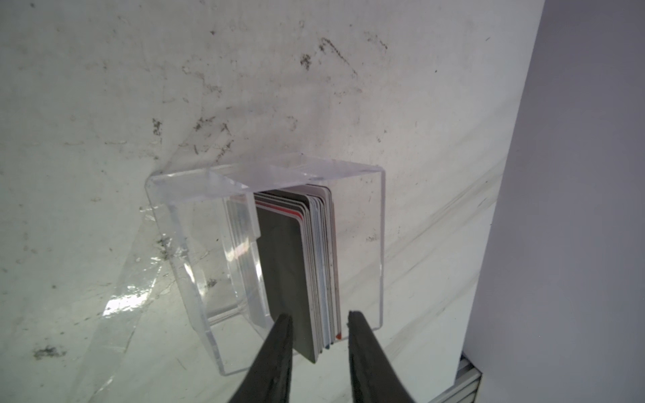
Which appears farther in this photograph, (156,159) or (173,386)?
(173,386)

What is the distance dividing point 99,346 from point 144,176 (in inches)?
4.19

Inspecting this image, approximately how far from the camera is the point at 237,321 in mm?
177

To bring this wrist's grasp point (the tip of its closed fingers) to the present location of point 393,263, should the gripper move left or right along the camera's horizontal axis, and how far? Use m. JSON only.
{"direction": "right", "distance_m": 0.077}

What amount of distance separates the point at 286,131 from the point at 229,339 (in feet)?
0.51

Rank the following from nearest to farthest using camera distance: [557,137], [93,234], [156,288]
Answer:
[93,234], [156,288], [557,137]

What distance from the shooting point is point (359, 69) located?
16.4cm

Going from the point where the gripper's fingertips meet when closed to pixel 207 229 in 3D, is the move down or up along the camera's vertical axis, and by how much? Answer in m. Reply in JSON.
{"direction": "up", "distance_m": 0.030}

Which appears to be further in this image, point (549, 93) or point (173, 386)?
point (549, 93)

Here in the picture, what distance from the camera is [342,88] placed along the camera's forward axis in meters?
0.16

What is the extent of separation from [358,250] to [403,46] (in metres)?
0.16

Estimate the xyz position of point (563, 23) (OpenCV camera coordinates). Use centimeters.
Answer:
(28.3, -18.6, 26.0)

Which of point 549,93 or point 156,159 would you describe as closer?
point 156,159

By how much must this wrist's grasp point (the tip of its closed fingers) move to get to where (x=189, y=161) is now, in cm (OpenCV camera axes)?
(-7.7, -7.0, 4.0)

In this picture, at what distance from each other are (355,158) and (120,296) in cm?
17.9

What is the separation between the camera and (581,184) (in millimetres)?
266

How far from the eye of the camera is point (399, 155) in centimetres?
20.1

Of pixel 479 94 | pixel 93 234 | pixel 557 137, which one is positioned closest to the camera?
pixel 93 234

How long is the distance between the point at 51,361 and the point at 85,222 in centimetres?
8.4

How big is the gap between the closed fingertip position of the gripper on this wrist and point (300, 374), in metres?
0.17

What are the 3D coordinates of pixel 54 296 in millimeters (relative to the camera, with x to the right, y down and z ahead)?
(-146, 51, 125)

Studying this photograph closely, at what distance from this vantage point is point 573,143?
0.27m

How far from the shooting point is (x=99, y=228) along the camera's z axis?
0.12 metres

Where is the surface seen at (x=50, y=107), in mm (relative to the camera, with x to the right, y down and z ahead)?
(-125, -39, 106)

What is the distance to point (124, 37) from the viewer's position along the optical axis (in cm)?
10.9

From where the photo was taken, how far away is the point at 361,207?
19.8 cm

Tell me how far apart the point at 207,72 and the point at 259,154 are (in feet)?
0.17
